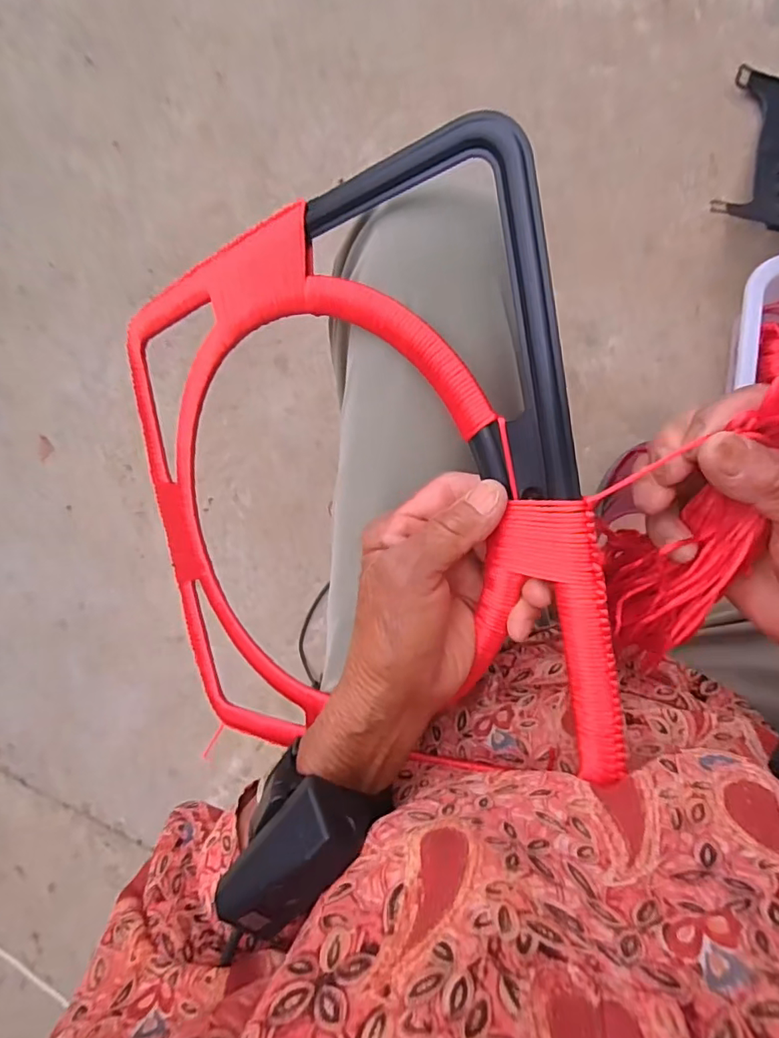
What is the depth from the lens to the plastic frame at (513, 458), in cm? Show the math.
Edge pixels: (475, 113), (586, 782)
True size across the view ≈ 41.9 cm
Size in the image = sqrt((586 - 475)^2 + (782 - 113)^2) = 678 px
Focal length ≈ 510 px
Distance from the camera = focal length * true size / size in the image = 510 * 41.9 / 678 = 31.5 cm
